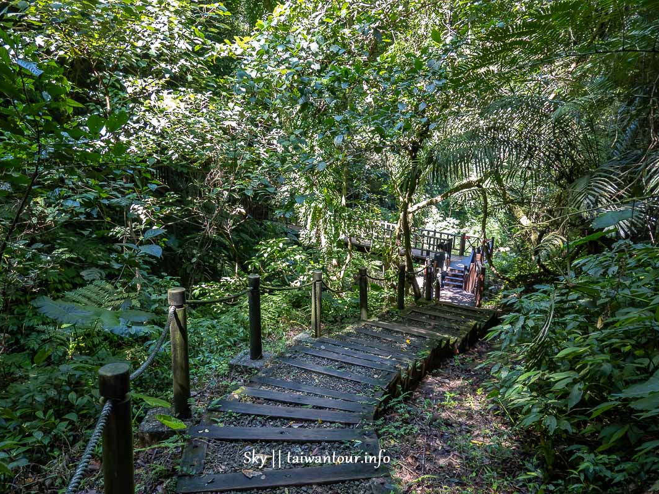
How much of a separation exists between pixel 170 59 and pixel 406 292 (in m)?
5.86

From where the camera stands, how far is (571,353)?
7.76ft

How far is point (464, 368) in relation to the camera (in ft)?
16.4

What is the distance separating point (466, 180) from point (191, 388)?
5680mm

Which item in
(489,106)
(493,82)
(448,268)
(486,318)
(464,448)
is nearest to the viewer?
(464,448)

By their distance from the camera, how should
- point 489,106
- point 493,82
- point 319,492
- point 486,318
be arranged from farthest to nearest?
1. point 486,318
2. point 489,106
3. point 493,82
4. point 319,492

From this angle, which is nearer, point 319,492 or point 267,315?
point 319,492

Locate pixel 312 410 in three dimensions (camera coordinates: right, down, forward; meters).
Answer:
(-0.14, 1.30, 3.10)

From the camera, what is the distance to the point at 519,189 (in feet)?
22.0

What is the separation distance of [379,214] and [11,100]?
666cm

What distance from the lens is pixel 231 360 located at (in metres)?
3.99

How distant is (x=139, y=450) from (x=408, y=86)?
13.9 feet

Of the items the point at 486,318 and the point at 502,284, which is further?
the point at 502,284

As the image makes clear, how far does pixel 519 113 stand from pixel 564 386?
385 centimetres

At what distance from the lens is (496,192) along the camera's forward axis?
23.0ft

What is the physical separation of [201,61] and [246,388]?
447 cm

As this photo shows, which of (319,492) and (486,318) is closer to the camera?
(319,492)

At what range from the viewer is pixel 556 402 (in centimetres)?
230

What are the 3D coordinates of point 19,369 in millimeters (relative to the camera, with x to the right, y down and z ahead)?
(-2601, 1028, 3172)

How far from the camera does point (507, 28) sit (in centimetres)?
238

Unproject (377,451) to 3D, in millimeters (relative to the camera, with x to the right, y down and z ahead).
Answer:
(322, 1375, 2629)

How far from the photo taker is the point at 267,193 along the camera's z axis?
23.3 ft

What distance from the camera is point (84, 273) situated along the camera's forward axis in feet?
10.6
